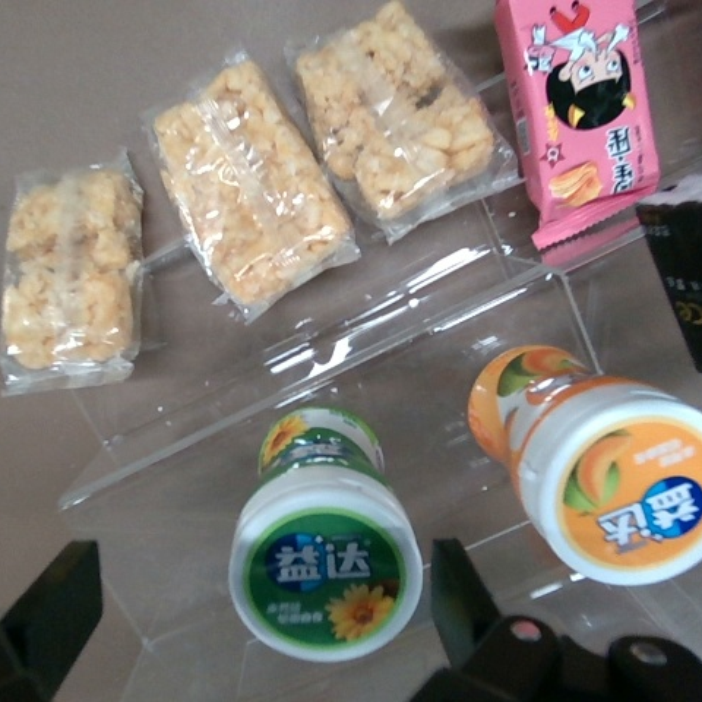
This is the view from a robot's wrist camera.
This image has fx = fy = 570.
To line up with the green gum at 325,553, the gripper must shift right.
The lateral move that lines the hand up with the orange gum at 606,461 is 9 cm right.
